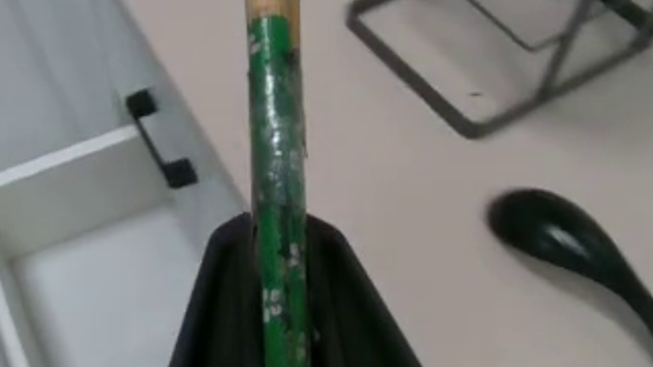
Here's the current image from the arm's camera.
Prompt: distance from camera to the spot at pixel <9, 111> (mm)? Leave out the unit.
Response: 1318

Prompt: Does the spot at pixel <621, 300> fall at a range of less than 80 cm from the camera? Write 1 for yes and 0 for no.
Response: 1

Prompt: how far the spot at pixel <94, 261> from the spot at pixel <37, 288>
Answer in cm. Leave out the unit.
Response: 7.4

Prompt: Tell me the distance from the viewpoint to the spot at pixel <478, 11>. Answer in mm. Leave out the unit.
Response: 445

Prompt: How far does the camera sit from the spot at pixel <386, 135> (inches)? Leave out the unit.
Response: 15.0

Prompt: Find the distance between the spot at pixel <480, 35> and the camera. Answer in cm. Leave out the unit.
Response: 43.0

